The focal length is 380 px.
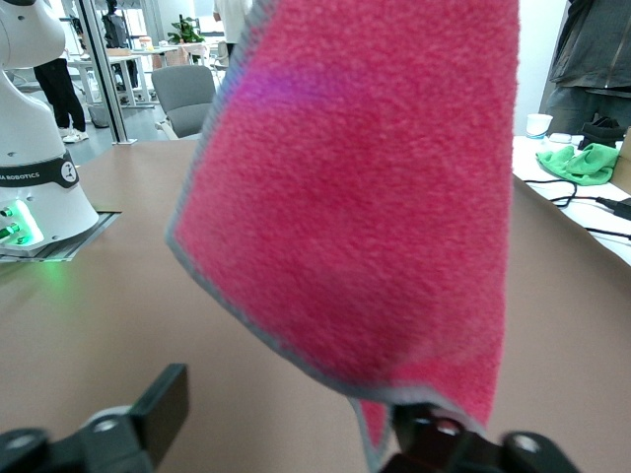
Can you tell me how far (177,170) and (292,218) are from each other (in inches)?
39.14

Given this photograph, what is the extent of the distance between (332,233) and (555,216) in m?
0.81

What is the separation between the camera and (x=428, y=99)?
0.310 feet

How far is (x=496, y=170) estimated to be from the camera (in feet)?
0.34

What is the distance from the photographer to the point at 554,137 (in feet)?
4.13

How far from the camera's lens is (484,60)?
0.306 ft

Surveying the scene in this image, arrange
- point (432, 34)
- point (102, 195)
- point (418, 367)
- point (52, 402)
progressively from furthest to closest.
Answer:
point (102, 195), point (52, 402), point (418, 367), point (432, 34)

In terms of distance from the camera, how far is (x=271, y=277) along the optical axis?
110 millimetres

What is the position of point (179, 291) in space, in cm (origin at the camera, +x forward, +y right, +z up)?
(55.6, -20.2, -7.8)

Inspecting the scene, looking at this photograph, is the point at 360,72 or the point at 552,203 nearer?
the point at 360,72

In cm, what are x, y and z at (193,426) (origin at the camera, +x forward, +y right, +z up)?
(36.8, -12.1, -18.3)

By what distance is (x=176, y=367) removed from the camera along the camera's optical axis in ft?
0.47

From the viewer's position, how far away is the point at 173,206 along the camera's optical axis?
2.674 ft

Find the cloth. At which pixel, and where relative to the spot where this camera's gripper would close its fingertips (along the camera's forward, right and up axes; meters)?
(365, 196), offset (-0.062, 0.023, 0.071)

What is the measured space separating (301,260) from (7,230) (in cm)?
73.2

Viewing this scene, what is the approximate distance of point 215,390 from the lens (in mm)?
403

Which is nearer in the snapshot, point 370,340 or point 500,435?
point 370,340

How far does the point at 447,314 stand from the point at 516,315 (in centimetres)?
45.6
